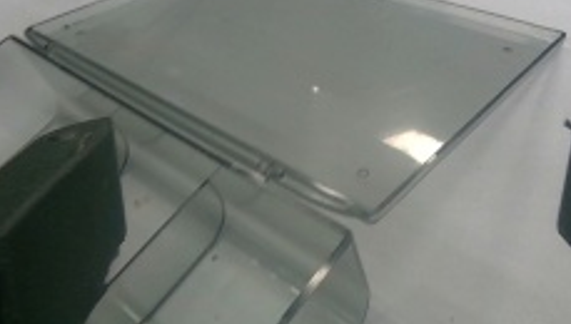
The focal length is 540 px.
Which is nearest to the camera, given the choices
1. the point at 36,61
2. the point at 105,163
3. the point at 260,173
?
the point at 105,163

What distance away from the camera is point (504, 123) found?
18.9 cm

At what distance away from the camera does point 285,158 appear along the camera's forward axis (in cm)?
20.5

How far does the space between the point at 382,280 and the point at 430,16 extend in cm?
12.5

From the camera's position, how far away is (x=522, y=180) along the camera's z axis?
0.174 m

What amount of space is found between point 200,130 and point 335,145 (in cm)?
6.0

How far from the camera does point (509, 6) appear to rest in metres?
0.223

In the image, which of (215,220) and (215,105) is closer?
(215,220)

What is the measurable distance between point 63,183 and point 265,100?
0.159m

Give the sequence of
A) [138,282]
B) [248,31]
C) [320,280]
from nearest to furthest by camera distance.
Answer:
[320,280]
[138,282]
[248,31]

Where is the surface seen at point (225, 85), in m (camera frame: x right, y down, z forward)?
(-0.026, -0.034, 0.241)

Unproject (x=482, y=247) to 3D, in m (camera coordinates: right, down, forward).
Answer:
(0.060, 0.026, 0.164)

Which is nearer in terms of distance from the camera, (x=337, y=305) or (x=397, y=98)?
(x=337, y=305)

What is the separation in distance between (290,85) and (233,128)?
0.031m

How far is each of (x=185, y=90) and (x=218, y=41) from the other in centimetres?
3.4

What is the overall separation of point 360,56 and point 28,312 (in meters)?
0.187

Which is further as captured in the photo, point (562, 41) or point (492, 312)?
point (562, 41)

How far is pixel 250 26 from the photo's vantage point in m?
0.263

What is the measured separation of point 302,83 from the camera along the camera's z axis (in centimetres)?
22.9

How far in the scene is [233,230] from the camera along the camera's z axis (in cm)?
19.3

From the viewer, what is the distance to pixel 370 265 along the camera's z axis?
0.561ft

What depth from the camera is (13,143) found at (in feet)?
0.811

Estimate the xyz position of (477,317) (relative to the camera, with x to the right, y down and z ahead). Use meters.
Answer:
(0.055, 0.044, 0.152)
